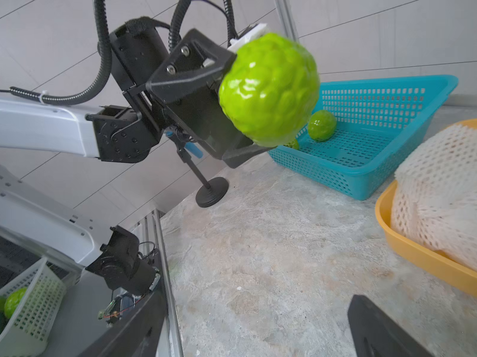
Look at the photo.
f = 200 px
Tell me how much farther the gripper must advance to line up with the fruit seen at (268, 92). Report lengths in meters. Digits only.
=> 0.088
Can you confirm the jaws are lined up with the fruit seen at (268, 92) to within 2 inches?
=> Nope
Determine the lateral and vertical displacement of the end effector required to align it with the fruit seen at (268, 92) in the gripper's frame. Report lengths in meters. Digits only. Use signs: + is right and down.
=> [0.008, -0.082]
